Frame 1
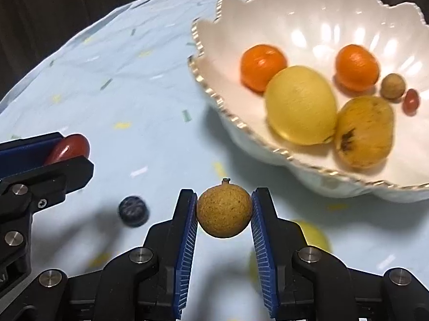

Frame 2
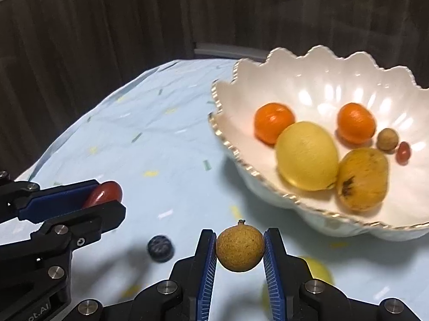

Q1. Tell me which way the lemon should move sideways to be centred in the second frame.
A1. left

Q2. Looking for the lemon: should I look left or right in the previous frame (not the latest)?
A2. right

